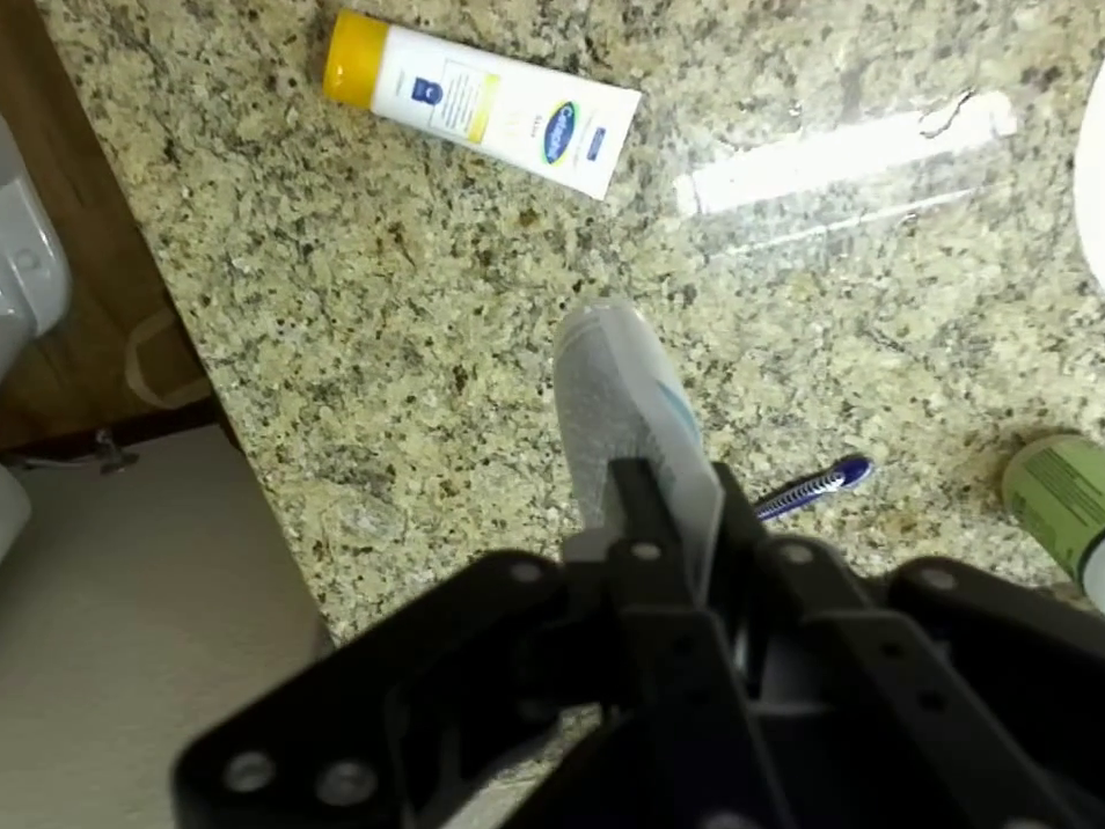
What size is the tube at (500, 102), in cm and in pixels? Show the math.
True size ≈ 16.1 cm
Opposite edges: (331, 41), (621, 146)
Size in the image = sqrt((621 - 331)^2 + (146 - 41)^2) = 308 px
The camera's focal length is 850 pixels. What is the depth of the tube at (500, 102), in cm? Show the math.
Distance = focal length * true size / size in the image = 850 * 16.1 / 308 = 44.4 cm
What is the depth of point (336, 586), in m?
0.619
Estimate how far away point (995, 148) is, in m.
0.473
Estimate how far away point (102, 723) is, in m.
0.787
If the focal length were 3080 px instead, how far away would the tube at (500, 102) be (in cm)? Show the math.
Distance = focal length * true size / size in the image = 3080 * 16.1 / 308 = 161.0 cm
